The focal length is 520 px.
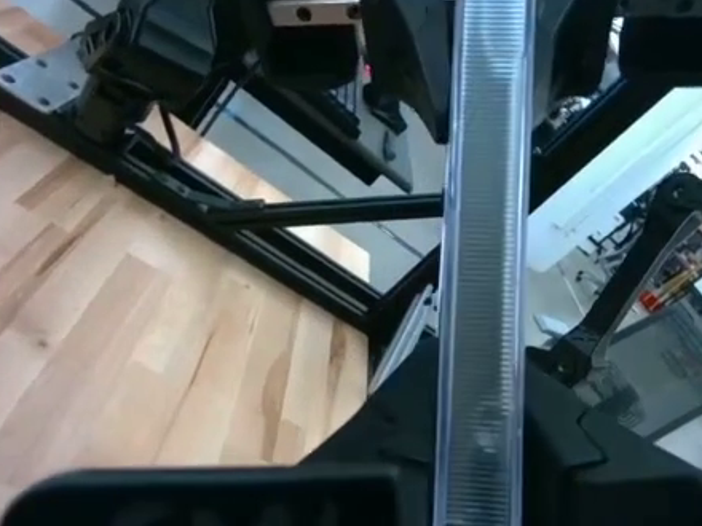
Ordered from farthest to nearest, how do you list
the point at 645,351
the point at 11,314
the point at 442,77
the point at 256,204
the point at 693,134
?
1. the point at 693,134
2. the point at 645,351
3. the point at 256,204
4. the point at 11,314
5. the point at 442,77

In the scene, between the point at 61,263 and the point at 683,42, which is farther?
the point at 61,263

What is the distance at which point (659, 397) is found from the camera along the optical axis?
6.287ft

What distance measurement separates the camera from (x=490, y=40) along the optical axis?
2.58 inches

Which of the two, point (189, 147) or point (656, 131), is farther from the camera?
point (656, 131)

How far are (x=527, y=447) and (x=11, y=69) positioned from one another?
1.926 feet

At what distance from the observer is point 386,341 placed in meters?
0.623

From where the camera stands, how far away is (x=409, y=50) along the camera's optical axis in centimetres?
16.0

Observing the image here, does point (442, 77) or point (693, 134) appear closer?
point (442, 77)

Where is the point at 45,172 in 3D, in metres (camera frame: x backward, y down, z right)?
(-0.486, -0.078, -0.263)

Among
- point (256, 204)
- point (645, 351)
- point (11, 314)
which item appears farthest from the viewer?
point (645, 351)

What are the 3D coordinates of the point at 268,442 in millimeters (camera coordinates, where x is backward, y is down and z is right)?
(-441, 150, -67)

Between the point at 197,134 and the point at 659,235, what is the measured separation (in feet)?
1.937

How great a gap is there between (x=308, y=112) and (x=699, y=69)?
72.6 centimetres

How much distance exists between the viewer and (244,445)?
424 mm

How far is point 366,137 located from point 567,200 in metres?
3.894

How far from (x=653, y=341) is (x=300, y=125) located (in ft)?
6.229

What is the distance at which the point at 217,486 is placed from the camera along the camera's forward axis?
0.036 m

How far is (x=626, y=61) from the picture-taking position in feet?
0.634

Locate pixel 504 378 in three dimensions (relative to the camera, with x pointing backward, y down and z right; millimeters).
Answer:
(-60, 14, 18)

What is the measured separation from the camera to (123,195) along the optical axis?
0.531 metres

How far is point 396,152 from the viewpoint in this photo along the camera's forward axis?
976 mm

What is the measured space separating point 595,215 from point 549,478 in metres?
4.763
